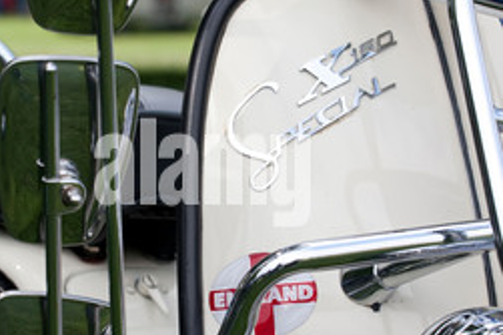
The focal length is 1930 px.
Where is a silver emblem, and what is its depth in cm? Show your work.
Pixel: (317, 93)
Opposite edges: (249, 159), (393, 37)
Apparent size = √((393 - 249)² + (159 - 37)²) = 189 px
Physical size ≈ 13.9 cm
Distance from the camera = focal length · physical size / apparent size = 1930 · 13.9 / 189 = 141.9 cm
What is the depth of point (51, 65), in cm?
122.2
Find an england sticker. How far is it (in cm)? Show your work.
Pixel: (273, 303)
Opposite edges: (213, 285), (311, 309)
Apparent size = √((311 - 213)² + (309 - 285)²) = 101 px
Physical size ≈ 7.2 cm
Distance from the camera = focal length · physical size / apparent size = 1930 · 7.2 / 101 = 137.6 cm
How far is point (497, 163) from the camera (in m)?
1.184
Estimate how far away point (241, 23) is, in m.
1.424
